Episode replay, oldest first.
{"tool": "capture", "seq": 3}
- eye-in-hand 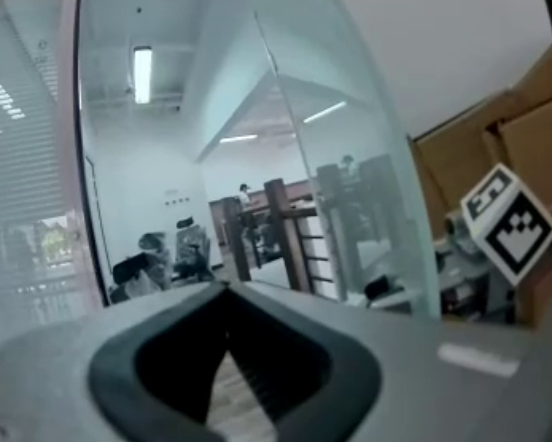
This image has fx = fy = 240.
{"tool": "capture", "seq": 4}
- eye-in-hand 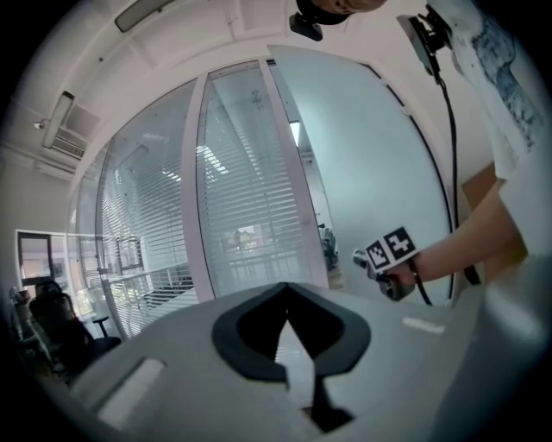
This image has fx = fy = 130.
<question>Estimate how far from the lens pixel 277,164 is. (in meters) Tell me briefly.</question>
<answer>I'd say 0.46 metres.</answer>
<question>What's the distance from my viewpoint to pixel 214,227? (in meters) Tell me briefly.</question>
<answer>Maybe 0.45 metres.</answer>
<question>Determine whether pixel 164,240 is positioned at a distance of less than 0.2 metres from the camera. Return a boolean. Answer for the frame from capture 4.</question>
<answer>false</answer>
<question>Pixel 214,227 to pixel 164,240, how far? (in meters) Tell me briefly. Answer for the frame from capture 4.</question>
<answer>Straight line: 0.26 metres.</answer>
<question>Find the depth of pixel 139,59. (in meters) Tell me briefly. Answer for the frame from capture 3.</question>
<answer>The camera is 1.75 metres from pixel 139,59.</answer>
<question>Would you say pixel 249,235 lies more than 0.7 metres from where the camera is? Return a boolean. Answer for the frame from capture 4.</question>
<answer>false</answer>
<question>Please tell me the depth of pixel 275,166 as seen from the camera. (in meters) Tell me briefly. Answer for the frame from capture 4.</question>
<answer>0.46 metres, roughly.</answer>
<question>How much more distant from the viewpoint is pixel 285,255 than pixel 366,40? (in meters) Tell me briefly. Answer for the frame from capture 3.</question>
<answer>Approximately 1.31 metres.</answer>
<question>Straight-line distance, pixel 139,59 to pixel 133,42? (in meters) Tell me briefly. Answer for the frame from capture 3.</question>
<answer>Straight line: 0.71 metres.</answer>
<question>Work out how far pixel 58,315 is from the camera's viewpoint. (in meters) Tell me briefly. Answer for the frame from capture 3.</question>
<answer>It's 0.50 metres away.</answer>
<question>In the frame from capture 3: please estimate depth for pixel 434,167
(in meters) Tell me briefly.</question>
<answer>Around 0.63 metres.</answer>
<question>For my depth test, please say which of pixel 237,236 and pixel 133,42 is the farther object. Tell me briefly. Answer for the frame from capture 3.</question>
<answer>Pixel 237,236 is the farther one.</answer>
